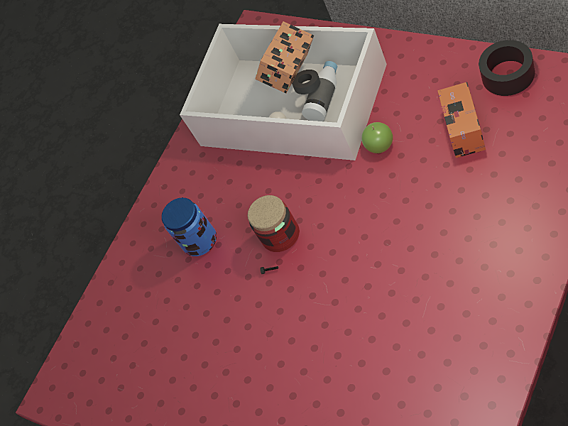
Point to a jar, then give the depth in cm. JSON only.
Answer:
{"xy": [189, 226], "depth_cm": 191.5}

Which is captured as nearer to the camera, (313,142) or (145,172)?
(313,142)

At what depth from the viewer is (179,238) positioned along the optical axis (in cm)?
193.5

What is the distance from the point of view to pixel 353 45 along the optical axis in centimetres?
207.0

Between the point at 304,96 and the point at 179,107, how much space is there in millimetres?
1135

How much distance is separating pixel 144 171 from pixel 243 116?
3.787 ft

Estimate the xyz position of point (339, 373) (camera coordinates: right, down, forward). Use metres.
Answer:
(0.103, 0.298, 1.758)

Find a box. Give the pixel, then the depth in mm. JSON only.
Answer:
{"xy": [461, 120], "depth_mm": 1877}

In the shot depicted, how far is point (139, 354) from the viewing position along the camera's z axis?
1918 mm

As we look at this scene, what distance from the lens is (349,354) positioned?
5.808 ft

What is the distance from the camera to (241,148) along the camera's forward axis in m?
2.112

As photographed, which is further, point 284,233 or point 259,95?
point 259,95

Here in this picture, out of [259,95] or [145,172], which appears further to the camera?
[145,172]

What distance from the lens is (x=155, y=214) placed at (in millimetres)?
2096

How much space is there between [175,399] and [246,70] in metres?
0.814

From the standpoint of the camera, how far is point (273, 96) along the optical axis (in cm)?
216.5

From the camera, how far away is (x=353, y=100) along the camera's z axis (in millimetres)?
1955

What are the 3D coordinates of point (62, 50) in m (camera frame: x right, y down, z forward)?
(-0.830, -0.609, 3.539)

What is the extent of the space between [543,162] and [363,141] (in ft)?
1.195
